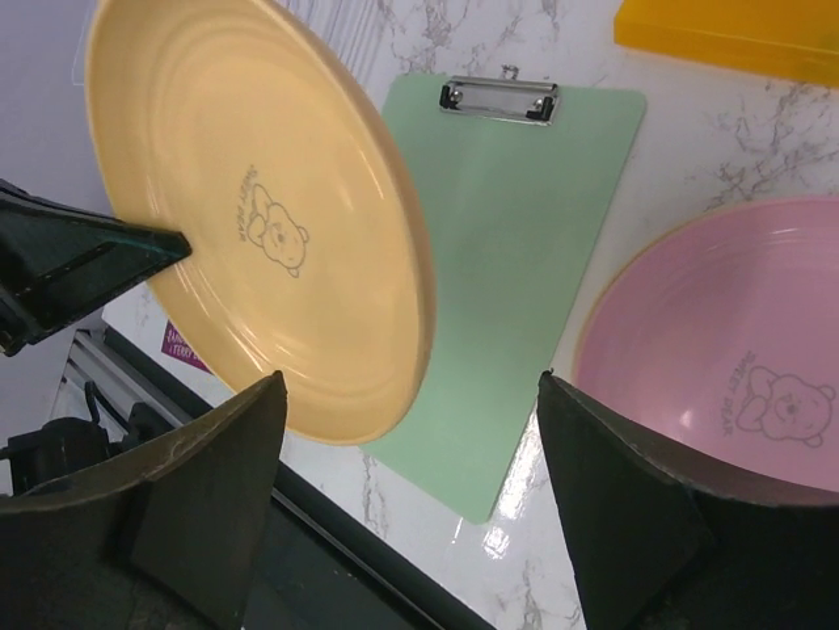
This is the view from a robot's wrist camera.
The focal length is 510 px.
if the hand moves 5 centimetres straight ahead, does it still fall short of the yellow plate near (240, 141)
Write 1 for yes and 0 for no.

1

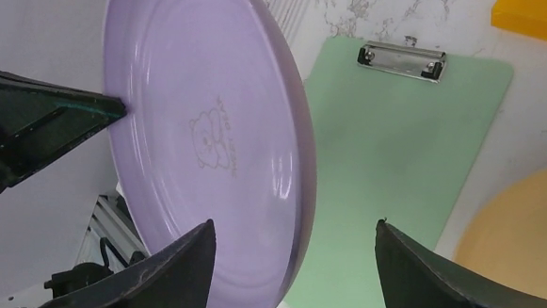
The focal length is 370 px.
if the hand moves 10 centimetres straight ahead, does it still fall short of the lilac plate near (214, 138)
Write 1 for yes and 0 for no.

0

